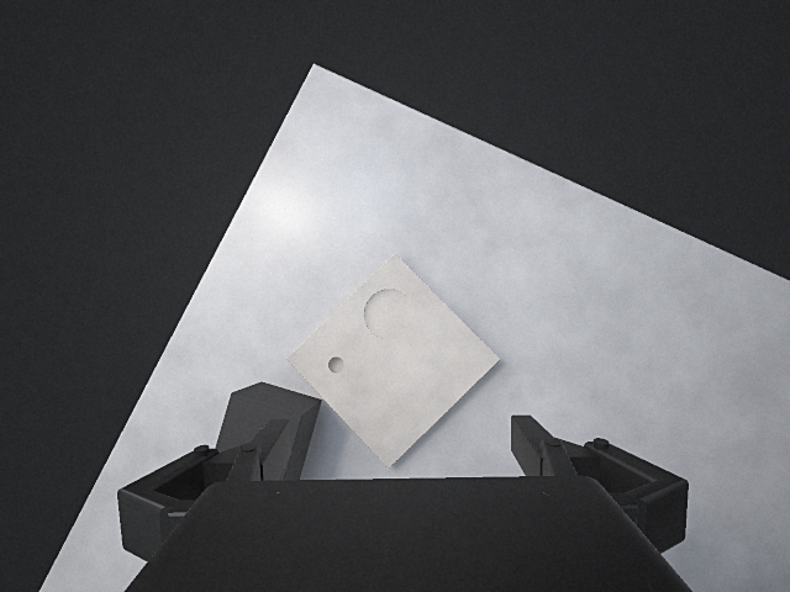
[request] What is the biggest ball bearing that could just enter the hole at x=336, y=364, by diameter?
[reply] about 1.4 cm
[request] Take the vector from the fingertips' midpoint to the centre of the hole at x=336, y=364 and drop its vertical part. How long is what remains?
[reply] about 6.4 cm
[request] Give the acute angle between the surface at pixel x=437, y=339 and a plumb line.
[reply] about 90 degrees
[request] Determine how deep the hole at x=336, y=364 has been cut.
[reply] about 0.8 cm
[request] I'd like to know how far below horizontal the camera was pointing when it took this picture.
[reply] about 85 degrees
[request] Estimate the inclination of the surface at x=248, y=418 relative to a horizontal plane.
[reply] about 0 degrees
